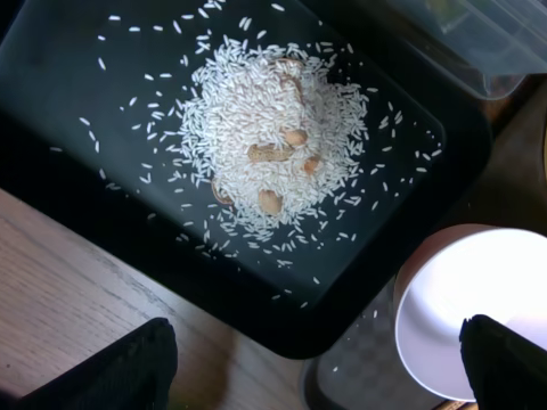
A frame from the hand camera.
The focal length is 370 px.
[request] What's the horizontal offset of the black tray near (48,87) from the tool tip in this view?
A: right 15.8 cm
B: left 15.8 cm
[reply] B
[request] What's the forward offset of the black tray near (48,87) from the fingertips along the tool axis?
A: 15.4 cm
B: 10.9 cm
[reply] A
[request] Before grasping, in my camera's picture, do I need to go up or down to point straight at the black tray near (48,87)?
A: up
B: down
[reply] A
